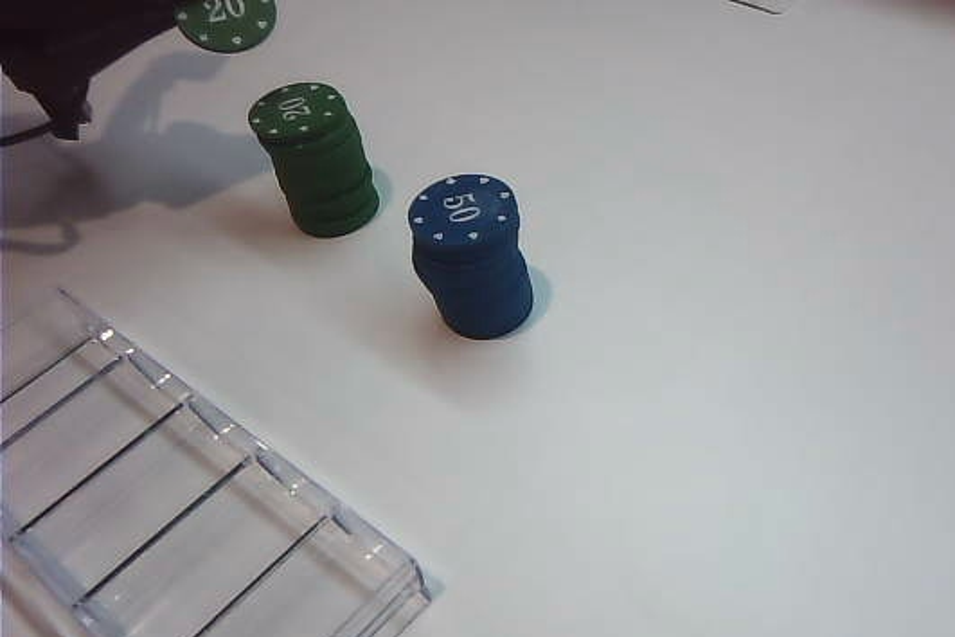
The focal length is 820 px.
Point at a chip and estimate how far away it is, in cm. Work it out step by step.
Location: (218, 26)
Edge pixels: (178, 26), (274, 26)
Span in the image = 274 - 178 = 96 px
True span ≈ 3.6 cm
Distance = focal length × true span / span in the image = 820 × 3.6 / 96 = 30.8 cm
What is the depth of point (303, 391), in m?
0.316
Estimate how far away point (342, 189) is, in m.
0.354
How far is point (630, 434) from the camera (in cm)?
29.2
